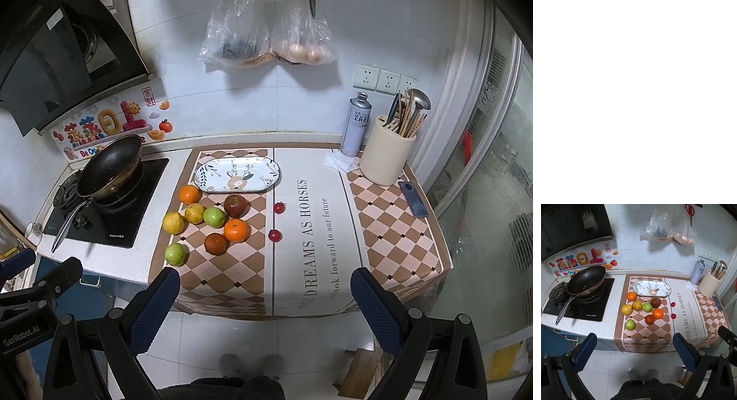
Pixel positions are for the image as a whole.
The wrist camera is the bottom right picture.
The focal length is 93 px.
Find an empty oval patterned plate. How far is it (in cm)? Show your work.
Position in the image: (652, 288)
Edges: (632, 287), (671, 289)
Size in pixels = √((671 - 632)² + (289 - 287)²) = 39 px
Physical size ≈ 28.7 cm
Distance = focal length × physical size / size in pixels = 93 × 28.7 / 39 = 68.4 cm
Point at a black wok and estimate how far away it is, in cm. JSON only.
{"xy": [586, 281], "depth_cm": 65.4}
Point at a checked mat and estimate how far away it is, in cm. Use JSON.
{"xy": [645, 333], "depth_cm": 48.1}
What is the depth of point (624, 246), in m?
0.59
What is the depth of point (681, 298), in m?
0.61
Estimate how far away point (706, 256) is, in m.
0.53
